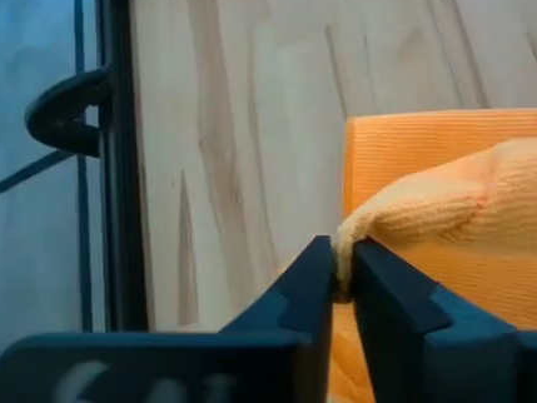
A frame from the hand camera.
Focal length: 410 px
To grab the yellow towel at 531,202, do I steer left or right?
right
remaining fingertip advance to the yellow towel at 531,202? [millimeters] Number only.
5
